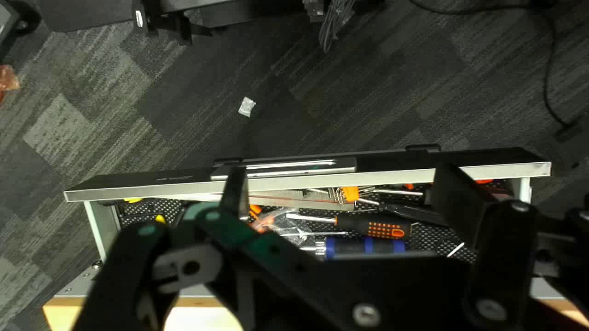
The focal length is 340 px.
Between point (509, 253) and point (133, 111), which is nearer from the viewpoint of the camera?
point (509, 253)

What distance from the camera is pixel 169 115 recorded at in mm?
1376

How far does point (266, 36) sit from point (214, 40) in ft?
0.67

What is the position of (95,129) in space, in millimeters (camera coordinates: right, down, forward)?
(-858, -161, 1453)

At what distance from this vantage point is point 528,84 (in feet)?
3.61

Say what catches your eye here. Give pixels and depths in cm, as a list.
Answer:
- orange-black screwdriver [375,227]: 49.2 cm

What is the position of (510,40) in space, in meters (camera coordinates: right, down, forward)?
(0.684, -0.402, 1.075)

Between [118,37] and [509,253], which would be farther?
[118,37]

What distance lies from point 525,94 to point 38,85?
6.196 ft

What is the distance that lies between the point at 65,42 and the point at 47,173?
608 mm

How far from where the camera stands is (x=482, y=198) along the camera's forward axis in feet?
0.42

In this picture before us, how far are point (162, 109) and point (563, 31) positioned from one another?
1419mm

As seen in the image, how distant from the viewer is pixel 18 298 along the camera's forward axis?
181.9cm

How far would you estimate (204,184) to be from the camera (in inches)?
18.75

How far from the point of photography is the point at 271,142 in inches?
52.41

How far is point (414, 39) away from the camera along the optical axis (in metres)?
1.13

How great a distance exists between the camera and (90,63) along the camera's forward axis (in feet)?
4.52

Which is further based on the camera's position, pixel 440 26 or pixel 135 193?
pixel 440 26
